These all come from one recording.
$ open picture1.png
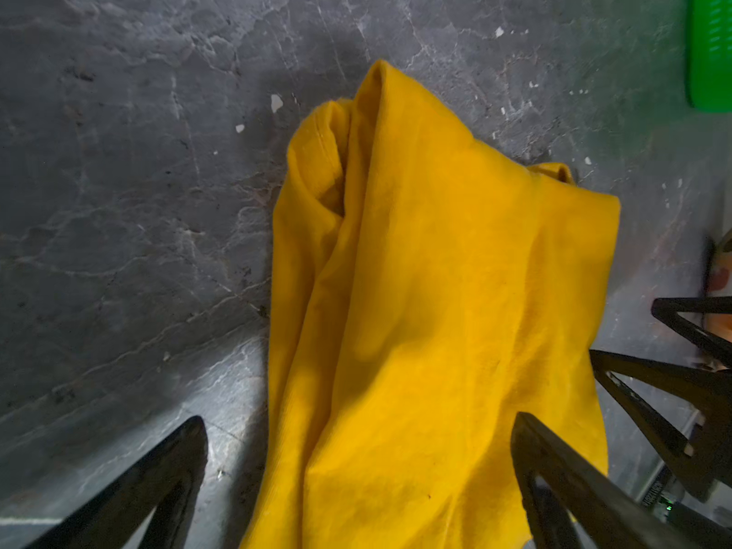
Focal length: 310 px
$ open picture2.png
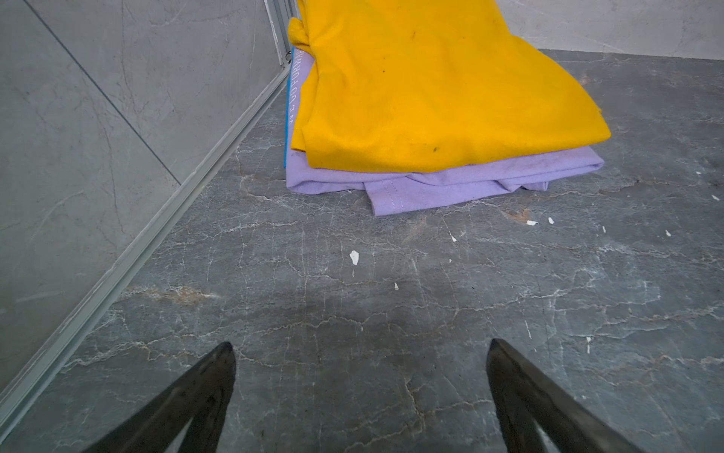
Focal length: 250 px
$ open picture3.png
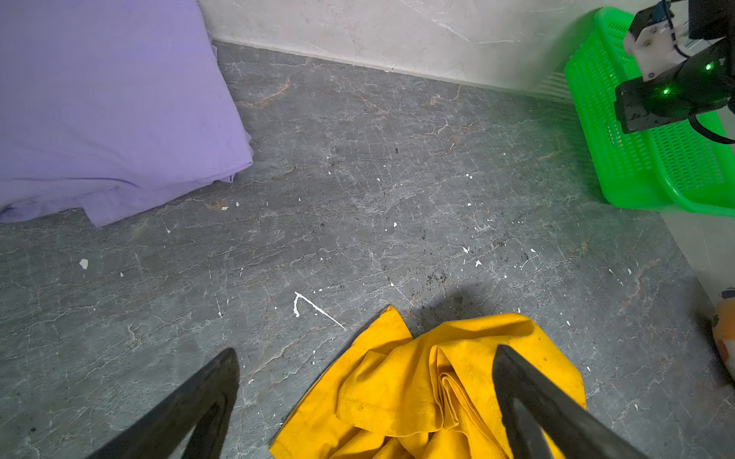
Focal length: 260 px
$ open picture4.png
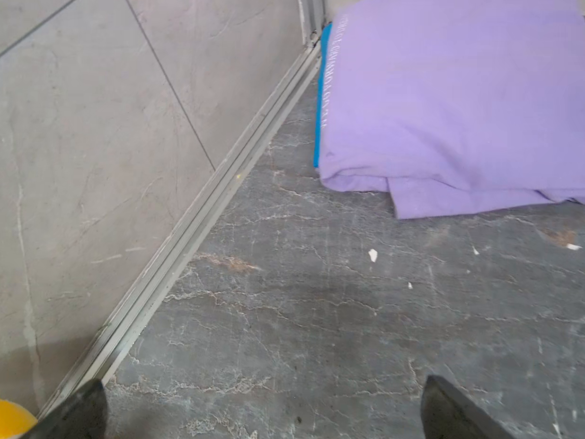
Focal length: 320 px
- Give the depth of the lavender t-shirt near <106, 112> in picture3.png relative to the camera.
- Somewhere near 26.4 cm.
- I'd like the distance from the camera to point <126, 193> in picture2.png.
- Close to 23.7 cm.
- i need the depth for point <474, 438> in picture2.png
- Somewhere near 11.9 cm.
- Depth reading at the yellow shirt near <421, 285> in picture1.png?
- Estimated at 11.8 cm.
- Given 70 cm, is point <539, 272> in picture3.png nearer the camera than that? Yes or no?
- yes
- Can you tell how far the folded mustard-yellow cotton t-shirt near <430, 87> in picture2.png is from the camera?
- Roughly 17.6 cm from the viewpoint.
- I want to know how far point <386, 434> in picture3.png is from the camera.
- About 24.5 cm from the camera.
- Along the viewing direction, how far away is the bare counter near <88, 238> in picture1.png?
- Somewhere near 8.7 cm.
